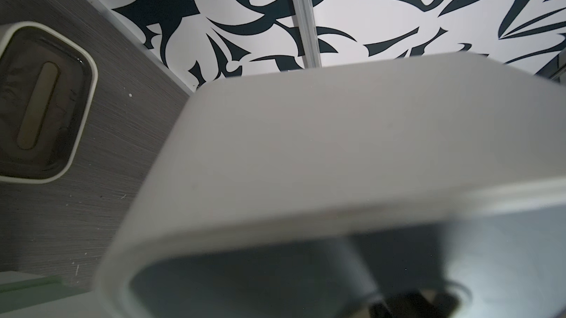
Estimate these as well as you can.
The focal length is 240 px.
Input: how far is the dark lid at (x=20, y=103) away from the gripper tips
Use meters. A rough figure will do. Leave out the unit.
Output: 0.40
